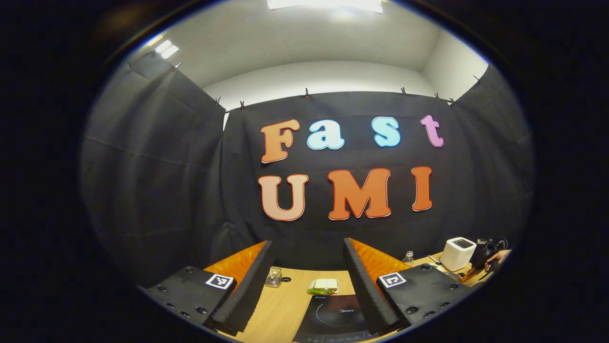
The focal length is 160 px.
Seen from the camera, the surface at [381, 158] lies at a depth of 30.7 inches.
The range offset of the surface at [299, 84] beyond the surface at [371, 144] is 39.4 inches.
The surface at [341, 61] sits 70.8 inches from the camera.
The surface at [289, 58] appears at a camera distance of 70.1 inches.
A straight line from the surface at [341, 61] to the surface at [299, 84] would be 37.1 inches long.
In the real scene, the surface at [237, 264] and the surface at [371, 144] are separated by 34.8 inches, point to point.
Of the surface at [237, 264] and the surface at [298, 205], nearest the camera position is the surface at [237, 264].
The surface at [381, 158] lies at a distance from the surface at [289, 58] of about 91.3 inches.
